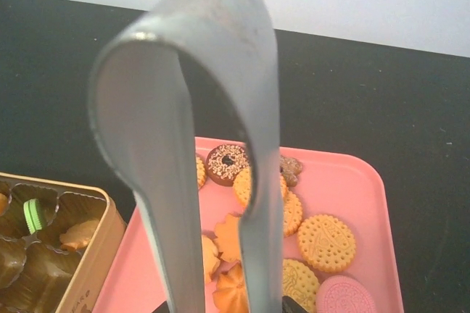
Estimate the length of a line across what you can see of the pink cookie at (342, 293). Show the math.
Actual size ≈ 4.0 cm
Opposite edges: (317, 293), (370, 293)
Size in the image = 370 − 317 = 53 px
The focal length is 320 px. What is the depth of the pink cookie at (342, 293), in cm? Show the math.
Distance from the camera = focal length × actual size / size in the image = 320 × 4.0 / 53 = 24.2 cm
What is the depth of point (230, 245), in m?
0.250
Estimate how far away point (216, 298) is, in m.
0.229
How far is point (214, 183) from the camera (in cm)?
30.5
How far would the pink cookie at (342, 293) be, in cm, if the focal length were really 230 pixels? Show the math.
Distance from the camera = focal length × actual size / size in the image = 230 × 4.0 / 53 = 17.4 cm
